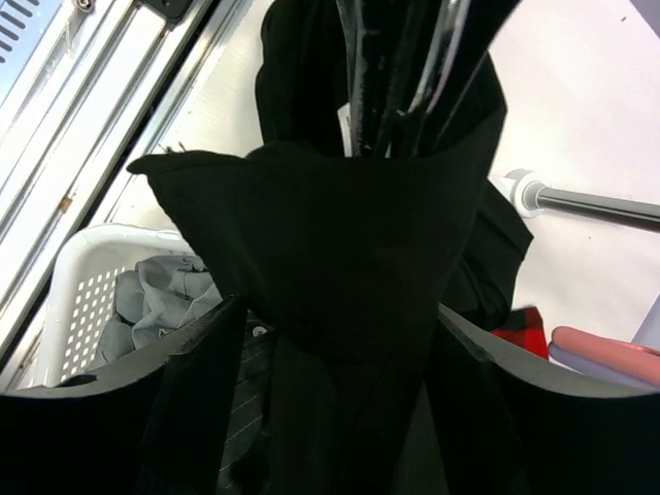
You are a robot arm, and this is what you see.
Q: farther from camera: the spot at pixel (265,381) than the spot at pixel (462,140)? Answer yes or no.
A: Yes.
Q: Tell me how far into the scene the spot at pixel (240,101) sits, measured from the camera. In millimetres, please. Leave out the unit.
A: 388
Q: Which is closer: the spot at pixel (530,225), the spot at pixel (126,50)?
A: spot at pixel (126,50)
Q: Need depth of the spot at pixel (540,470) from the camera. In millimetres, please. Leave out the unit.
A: 63
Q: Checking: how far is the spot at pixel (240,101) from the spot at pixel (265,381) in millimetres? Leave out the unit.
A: 265
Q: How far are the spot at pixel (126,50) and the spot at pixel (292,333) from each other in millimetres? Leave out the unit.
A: 346
